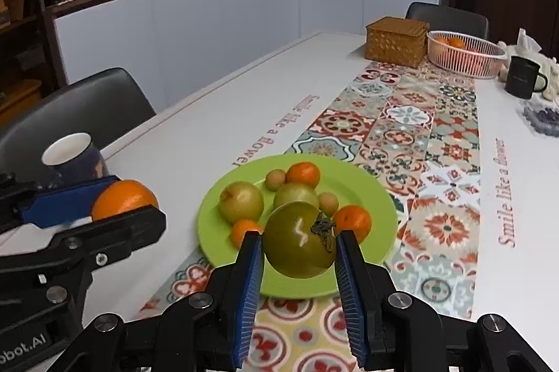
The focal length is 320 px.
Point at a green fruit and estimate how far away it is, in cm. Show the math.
Pixel: (298, 235)
Opposite edges: (298, 201), (298, 278)
Apparent size = 278 - 201 = 77 px
Real size ≈ 2.9 cm
Depth = focal length * real size / apparent size = 320 * 2.9 / 77 = 12.1 cm
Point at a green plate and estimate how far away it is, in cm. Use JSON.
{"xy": [353, 186], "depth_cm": 39.4}
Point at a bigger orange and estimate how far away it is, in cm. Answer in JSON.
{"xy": [125, 195], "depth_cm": 13.2}
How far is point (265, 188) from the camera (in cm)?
40.4
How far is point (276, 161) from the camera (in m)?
0.431
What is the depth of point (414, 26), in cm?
88.5
